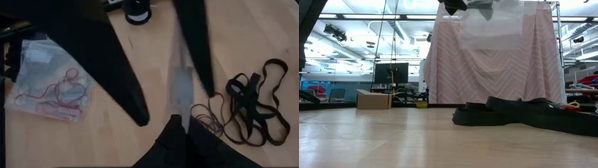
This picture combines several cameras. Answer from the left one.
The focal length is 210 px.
Q1. Please report the distance between the lens and the point at 69,112. I need it in cm.
A1. approximately 43.5 cm

Q2. How far is the point at 152,58 from me, looking through this camera in cm?
A2. approximately 46.5 cm

Q3. camera to the point at 91,110 distance pls
I need it in cm.
A3. approximately 43.3 cm

Q4. Which is at a greater distance from the camera, the point at 113,148 or the point at 66,65?
A4. the point at 66,65

